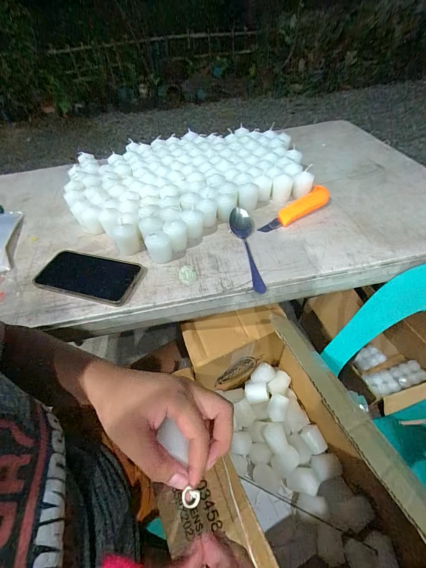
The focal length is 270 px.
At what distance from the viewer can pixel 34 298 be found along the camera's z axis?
0.399 m

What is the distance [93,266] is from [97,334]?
107 mm

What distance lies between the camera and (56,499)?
0.195 m

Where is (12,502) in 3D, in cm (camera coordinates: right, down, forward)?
(-12.8, 14.0, 17.2)

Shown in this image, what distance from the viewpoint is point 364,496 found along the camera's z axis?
1.480ft

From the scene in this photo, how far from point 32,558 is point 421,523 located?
334 millimetres

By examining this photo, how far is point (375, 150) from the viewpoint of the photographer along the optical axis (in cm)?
65.8

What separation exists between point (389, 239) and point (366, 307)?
121 millimetres

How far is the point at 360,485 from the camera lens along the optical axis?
17.95 inches

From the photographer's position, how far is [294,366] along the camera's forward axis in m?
0.585

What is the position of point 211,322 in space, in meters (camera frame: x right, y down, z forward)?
(-0.002, 0.067, 0.462)

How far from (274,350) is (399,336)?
0.764m

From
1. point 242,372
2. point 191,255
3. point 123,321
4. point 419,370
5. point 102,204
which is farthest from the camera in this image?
point 419,370

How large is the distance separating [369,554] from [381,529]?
4.3cm

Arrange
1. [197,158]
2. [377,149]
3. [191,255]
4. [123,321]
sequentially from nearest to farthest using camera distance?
[123,321]
[191,255]
[197,158]
[377,149]

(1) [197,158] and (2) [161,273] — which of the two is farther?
(1) [197,158]

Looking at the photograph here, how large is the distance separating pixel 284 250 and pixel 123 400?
1.054ft

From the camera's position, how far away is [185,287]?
1.294 feet

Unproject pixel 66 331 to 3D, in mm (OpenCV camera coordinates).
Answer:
(-206, 67, 379)

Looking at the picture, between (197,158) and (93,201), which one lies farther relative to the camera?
(197,158)

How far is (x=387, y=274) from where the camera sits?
422mm

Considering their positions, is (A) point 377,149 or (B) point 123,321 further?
(A) point 377,149

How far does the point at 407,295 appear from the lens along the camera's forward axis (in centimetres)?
42.1
